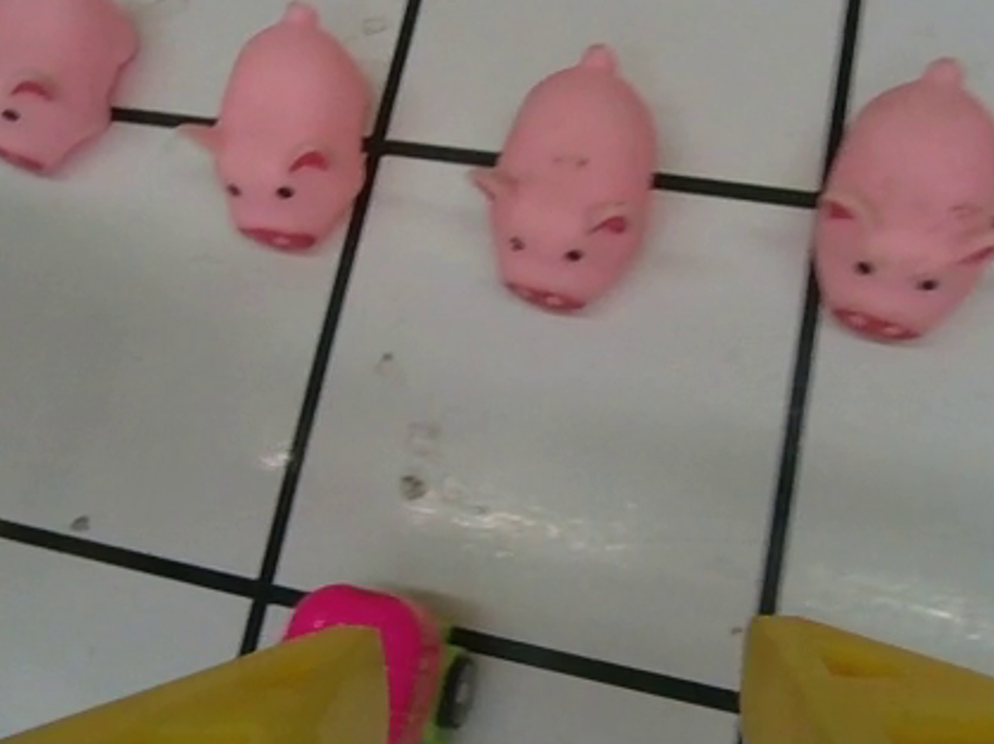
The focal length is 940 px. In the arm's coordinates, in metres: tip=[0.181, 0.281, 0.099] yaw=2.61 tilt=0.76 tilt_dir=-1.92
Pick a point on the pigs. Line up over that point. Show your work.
Pigs: at (574, 177)
Where the gripper would land: (643, 639)
Gap right in the picture ≈ -0.007 m
Gap up in the picture ≈ 0.084 m
Picture right, in the arm's axes = (cos(yaw), sin(yaw)) = (cos(2.61), sin(2.61)) = (-0.862, 0.507)
Picture up, in the arm's axes = (-sin(yaw), cos(yaw)) = (-0.507, -0.862)
Move = gap right × picture right + gap up × picture up = -0.007 × (-0.862, 0.507) + 0.084 × (-0.507, -0.862) = (-0.037, -0.076) m
Target = tip + move = (0.181, 0.281) + (-0.037, -0.076) = (0.144, 0.205) m
Distance to move = √((-0.037)² + (-0.076)²) = 0.085 m
Lined up already (within 0.02 m)? 0.085 ≥ 0.02, so no
